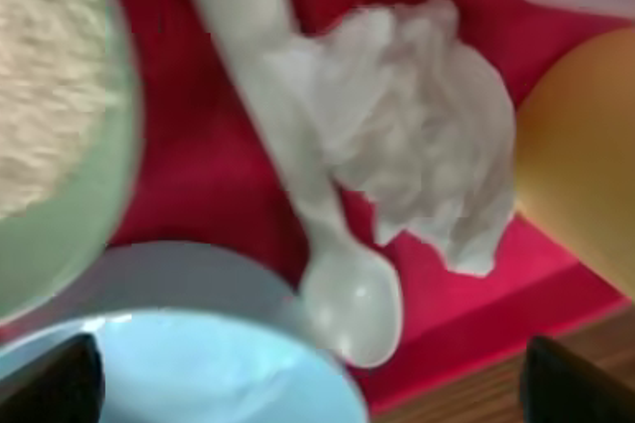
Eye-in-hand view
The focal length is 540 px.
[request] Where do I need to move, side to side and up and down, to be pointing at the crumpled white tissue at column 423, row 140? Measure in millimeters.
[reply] right: 26 millimeters, up: 23 millimeters
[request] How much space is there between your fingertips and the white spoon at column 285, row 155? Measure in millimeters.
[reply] 69 millimeters
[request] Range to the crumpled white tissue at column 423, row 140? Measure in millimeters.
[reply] 128 millimeters
